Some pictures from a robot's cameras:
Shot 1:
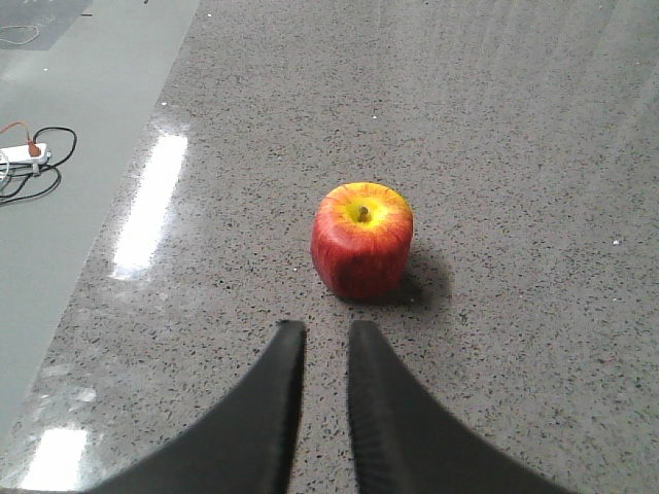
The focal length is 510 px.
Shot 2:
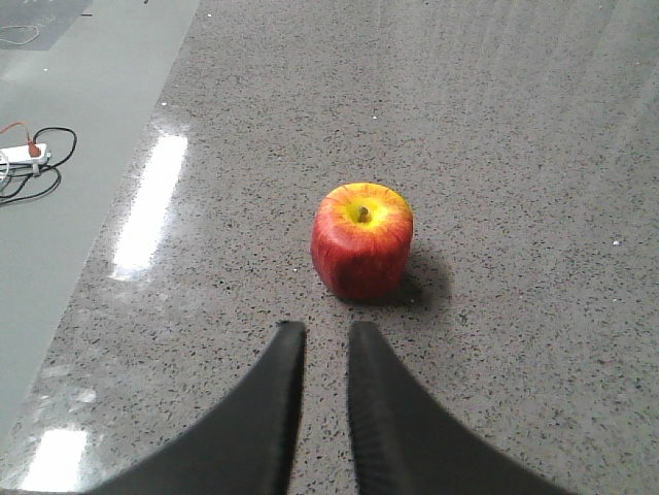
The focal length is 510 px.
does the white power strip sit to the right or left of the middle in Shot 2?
Left.
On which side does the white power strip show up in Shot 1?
Left.
